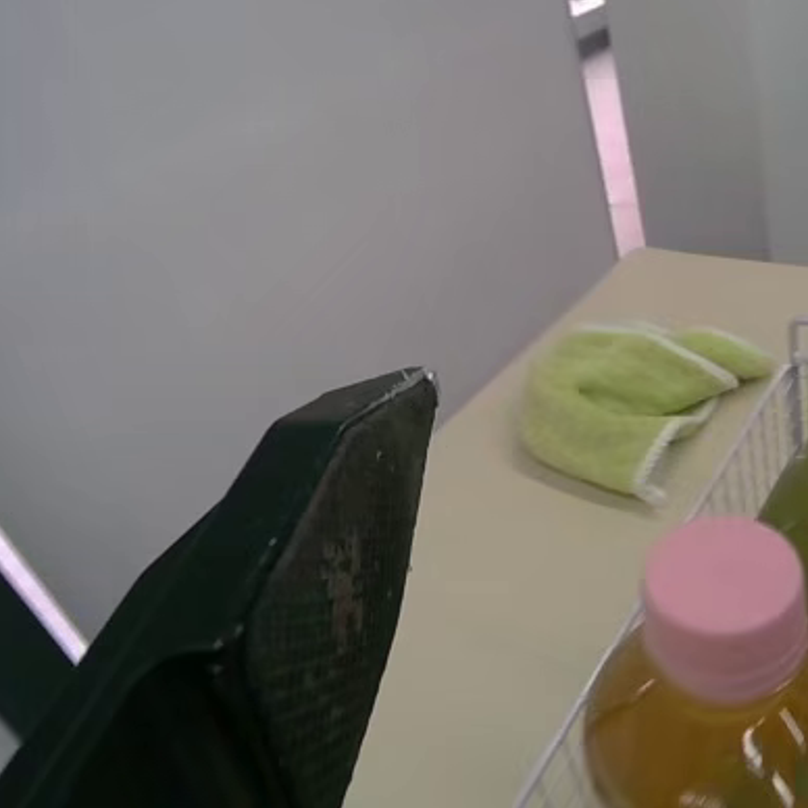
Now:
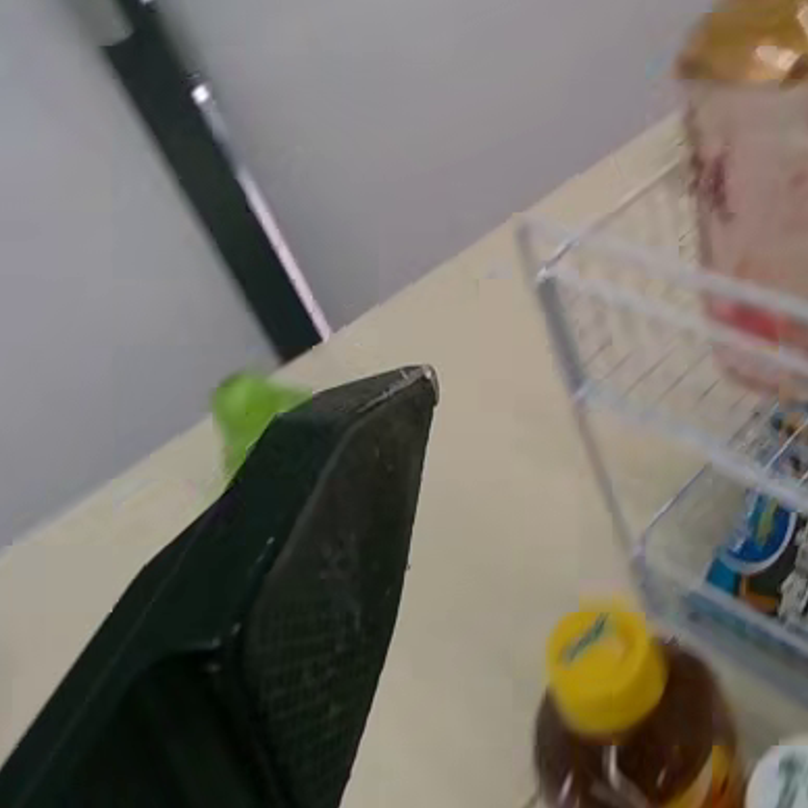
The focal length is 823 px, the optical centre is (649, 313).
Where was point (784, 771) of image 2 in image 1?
out of view
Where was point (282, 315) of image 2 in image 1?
[38, 686]
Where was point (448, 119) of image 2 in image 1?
[255, 403]
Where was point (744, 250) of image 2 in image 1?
out of view
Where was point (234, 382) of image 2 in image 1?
out of view
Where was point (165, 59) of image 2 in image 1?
out of view
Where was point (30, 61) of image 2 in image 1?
out of view
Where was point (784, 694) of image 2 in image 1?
out of view
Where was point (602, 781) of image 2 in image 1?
out of view
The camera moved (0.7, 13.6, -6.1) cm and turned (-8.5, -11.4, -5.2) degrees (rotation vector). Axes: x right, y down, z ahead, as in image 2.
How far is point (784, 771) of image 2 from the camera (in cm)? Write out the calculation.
In image 1: out of view, so can't triangulate
Depth by eye ≈ 18.4 cm
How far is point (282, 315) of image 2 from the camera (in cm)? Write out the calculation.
In image 1: (38, 686)
Lens distortion: too large to triangulate
Depth by eye ≈ 75.1 cm
